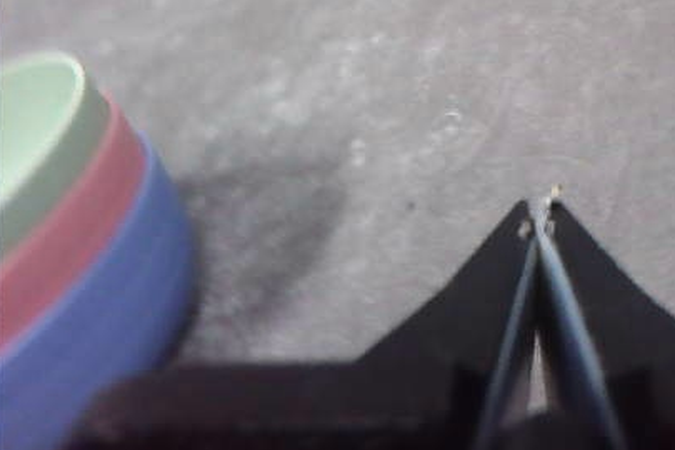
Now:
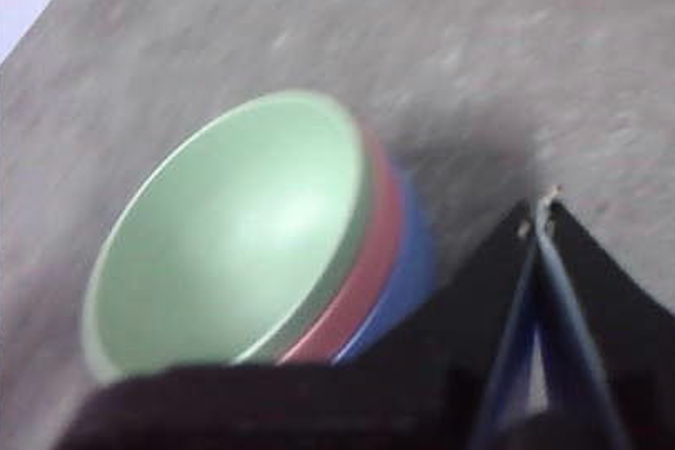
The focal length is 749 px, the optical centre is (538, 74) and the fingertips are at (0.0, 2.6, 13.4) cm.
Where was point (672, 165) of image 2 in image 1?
[492, 155]
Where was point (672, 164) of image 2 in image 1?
[493, 153]
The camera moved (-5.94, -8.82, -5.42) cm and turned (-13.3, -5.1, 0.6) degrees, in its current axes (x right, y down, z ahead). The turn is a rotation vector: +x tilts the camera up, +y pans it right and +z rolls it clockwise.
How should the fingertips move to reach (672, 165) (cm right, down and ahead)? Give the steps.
Same point in image 1: (492, 155)
Lens distortion: small
Corrected for the turn = (492, 155) rotated by (13.3, 5.1, -0.6) degrees = (559, -20)
Disparity in y = -20 - 165 = -185 px
Pixels from centre = -20 - 74 = -94 px
Depth = (focal length * move down - pixels from centre * move ahead) / disparity = (749 * (-8.82) - (-94) * (-5.42)) / (-185) = (-6606.18 - 509.48) / (-185) = -7115.66 / (-185) = 38.5 cm
Right of the camera = (x - centre x) * depth / focal length = (672 - 538) * 38.5 / 749 = 6.9 cm
Down from the camera = (y - centre y) * depth / focal length = (165 - 74) * 38.5 / 749 = 4.7 cm
Offset = (right, down, depth) - fingertips = (6.9, 4.7, 38.5) - (0.0, 2.6, 13.4) = (6.9, 2.1, 25.1) cm
Is that point where the fingertips would close? no
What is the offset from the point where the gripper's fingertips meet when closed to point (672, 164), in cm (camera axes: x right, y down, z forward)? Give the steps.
Same point in image 1: (493, 153)
Lens distortion: small
Corrected for the turn = (493, 153) rotated by (13.3, 5.1, -0.6) degrees = (560, -22)
Disparity in y = -22 - 164 = -186 px
Pixels from centre = -22 - 74 = -96 px
Depth = (focal length * move down - pixels from centre * move ahead) / disparity = (749 * (-8.82) - (-96) * (-5.42)) / (-186) = (-6606.18 - 520.32) / (-186) = -7126.5 / (-186) = 38.3 cm
Right of the camera = (x - centre x) * depth / focal length = (672 - 538) * 38.3 / 749 = 6.9 cm
Down from the camera = (y - centre y) * depth / focal length = (164 - 74) * 38.3 / 749 = 4.6 cm
Offset = (right, down, depth) - fingertips = (6.9, 4.6, 38.3) - (0.0, 2.6, 13.4) = (6.9, 2.0, 24.9) cm
Is that point where the fingertips would close? no
